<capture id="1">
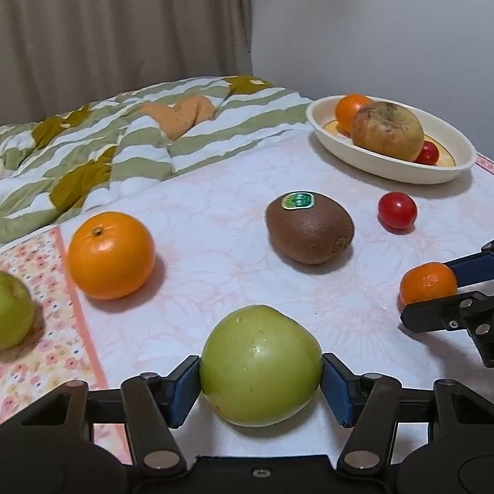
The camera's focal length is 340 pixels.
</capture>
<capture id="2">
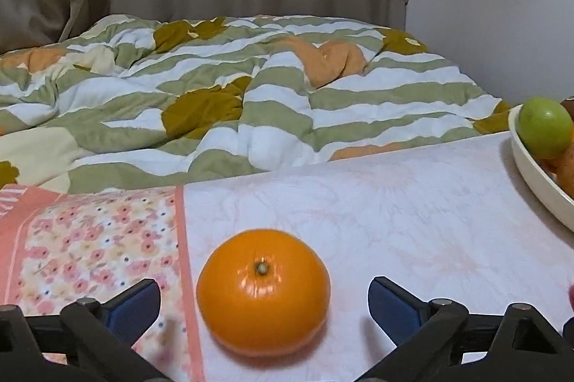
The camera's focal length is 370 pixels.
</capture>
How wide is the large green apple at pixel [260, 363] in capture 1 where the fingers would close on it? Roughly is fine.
Roughly 5 cm.
